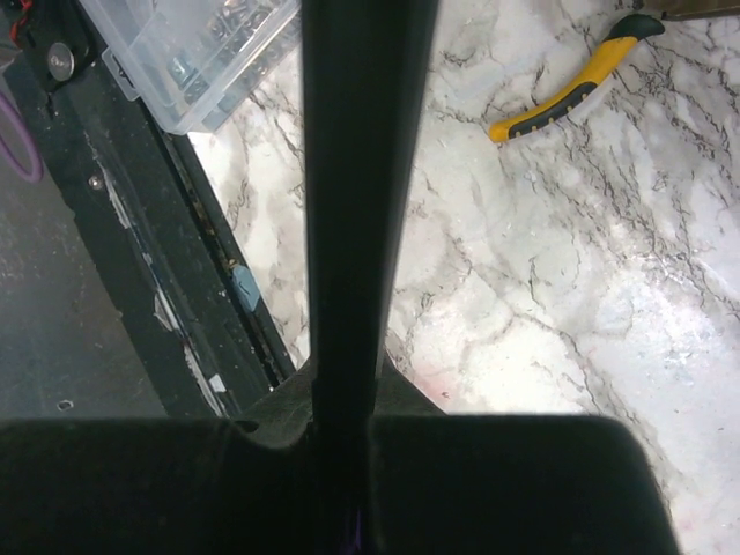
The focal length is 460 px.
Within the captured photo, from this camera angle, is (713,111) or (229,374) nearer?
(713,111)

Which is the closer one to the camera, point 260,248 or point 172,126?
point 172,126

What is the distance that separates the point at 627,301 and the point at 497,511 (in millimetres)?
276

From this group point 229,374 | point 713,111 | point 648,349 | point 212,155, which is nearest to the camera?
point 713,111

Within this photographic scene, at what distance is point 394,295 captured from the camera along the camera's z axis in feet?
1.04

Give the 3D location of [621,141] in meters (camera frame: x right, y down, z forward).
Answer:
(0.139, -0.077, 0.251)

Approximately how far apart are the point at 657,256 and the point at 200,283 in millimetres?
331

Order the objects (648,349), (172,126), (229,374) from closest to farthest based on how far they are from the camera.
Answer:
(648,349) < (172,126) < (229,374)

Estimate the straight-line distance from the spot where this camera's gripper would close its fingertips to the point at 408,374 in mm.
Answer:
187

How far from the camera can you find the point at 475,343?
0.30m

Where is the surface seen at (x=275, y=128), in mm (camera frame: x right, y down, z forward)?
(-70, -109, 326)

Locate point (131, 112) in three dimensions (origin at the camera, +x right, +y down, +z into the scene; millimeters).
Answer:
(-200, -138, 372)

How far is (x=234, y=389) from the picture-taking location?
390 millimetres

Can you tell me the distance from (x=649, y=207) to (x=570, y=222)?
0.136 feet

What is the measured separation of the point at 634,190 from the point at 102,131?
1.339ft

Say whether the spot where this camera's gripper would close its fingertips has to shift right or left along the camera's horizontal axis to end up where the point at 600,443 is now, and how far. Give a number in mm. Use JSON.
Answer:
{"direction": "right", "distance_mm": 23}

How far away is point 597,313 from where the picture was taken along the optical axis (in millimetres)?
273

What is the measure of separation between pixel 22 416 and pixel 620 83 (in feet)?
2.13

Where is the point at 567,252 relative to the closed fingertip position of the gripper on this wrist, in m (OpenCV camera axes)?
(0.123, -0.036, 0.124)

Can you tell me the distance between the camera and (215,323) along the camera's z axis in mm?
383

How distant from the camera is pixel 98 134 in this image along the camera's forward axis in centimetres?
38.6

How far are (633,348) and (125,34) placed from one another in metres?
0.39

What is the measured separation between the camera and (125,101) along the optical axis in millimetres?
372

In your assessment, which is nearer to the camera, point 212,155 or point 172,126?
point 172,126

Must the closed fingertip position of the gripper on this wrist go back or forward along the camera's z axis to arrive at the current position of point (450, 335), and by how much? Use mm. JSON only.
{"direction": "forward", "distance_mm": 161}

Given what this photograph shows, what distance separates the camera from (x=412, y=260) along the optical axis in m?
0.31

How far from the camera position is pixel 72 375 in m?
0.46
